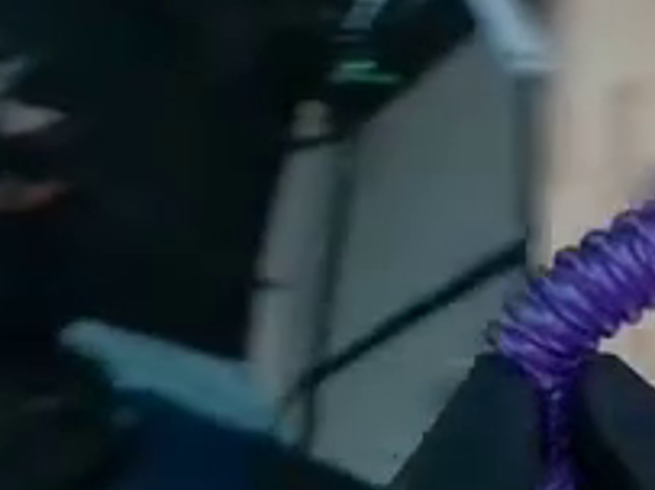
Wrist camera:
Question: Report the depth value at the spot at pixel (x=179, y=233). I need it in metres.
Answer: 3.282 m.

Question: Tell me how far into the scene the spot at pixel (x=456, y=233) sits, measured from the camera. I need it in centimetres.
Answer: About 256.9 cm.

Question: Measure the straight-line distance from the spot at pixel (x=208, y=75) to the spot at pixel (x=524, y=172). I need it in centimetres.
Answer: About 278.5 cm, straight-line.

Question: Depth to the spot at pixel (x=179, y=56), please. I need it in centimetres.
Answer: Its depth is about 342.0 cm.

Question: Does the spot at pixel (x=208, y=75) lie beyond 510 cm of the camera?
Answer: no

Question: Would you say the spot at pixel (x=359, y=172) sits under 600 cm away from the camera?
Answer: yes

